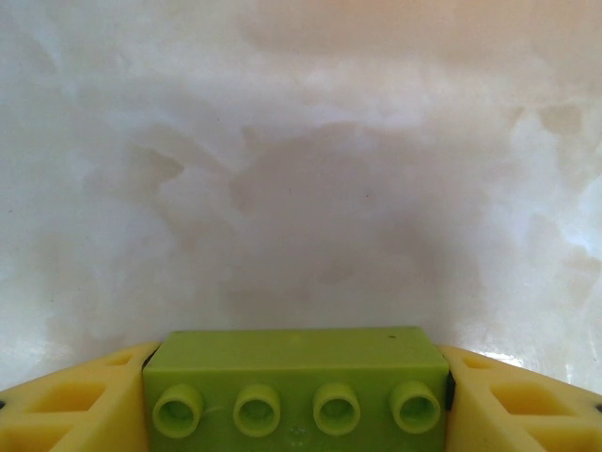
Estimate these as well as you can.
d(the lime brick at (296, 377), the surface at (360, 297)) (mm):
28
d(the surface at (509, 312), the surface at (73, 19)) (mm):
125
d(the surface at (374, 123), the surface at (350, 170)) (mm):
12
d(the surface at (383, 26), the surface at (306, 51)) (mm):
18
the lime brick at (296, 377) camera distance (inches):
2.9
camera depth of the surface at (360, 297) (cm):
9.3
